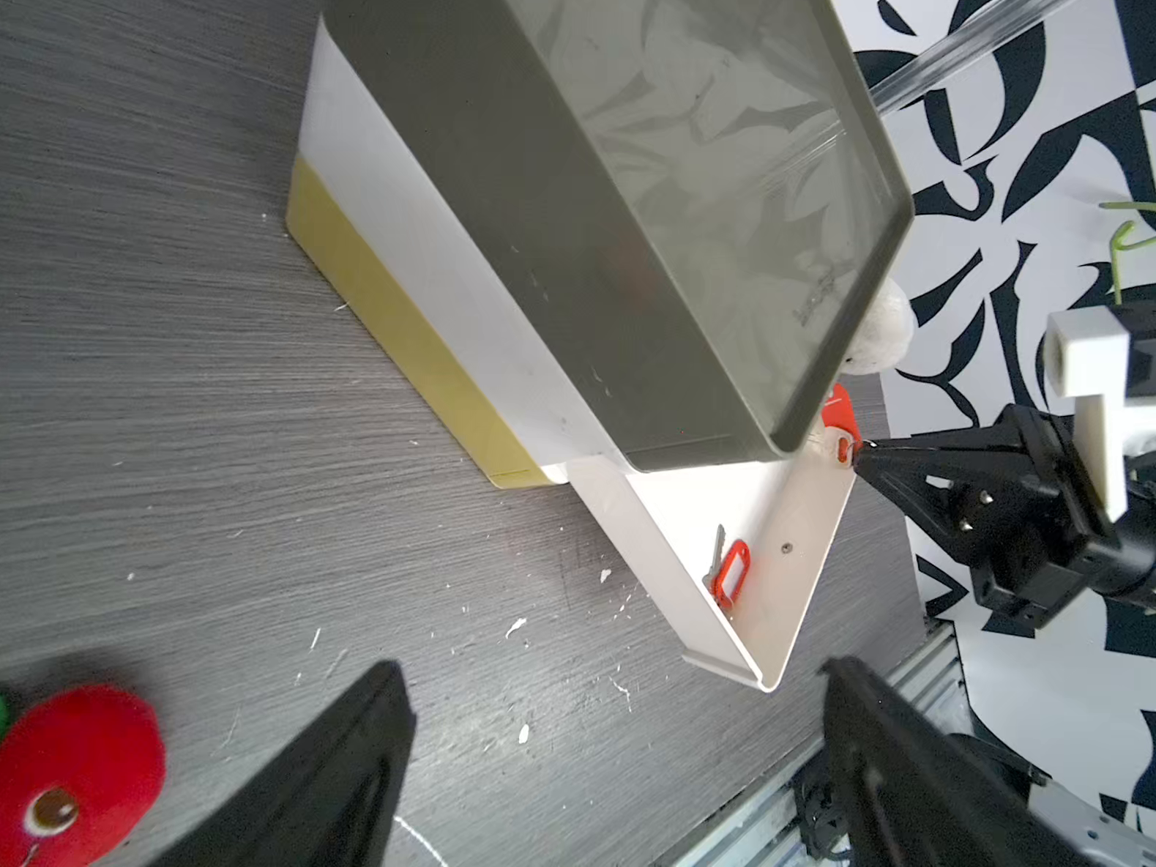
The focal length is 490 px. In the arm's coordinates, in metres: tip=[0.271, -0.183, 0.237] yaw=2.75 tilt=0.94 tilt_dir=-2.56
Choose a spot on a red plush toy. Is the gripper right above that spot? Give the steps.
Red plush toy: pixel (35, 770)
Spot straight below the gripper: (360, 599)
Error right in the picture ≈ -0.104 m
Error up in the picture ≈ -0.044 m
Picture right, in the arm's axes = (cos(yaw), sin(yaw)) = (cos(2.75), sin(2.75)) = (-0.924, 0.382)
Picture up, in the arm's axes = (-sin(yaw), cos(yaw)) = (-0.382, -0.924)
Move = error right × picture right + error up × picture up = -0.104 × (-0.924, 0.382) + (-0.044) × (-0.382, -0.924) = (0.113, 0.001) m
New position = tip + move = (0.271, -0.183) + (0.113, 0.001) = (0.384, -0.182) m
Length of the move = √(0.113² + 0.001²) = 0.113 m
Lined up (within 0.02 m)? 0.113 ≥ 0.02, so no
